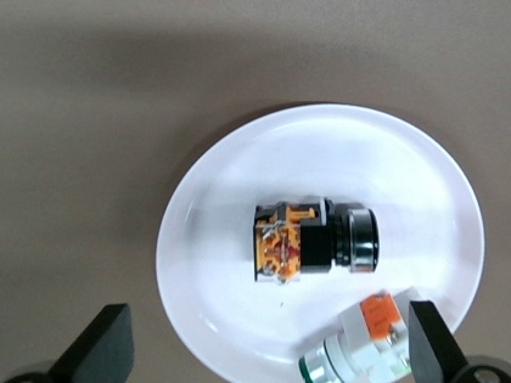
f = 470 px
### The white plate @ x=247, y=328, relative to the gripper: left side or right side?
Left.

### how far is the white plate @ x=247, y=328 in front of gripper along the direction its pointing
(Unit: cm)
I'd say 11.6 centimeters.

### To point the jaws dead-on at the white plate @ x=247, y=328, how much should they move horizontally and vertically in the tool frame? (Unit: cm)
Move the gripper 2.1 centimeters to the left and 7.0 centimeters down.

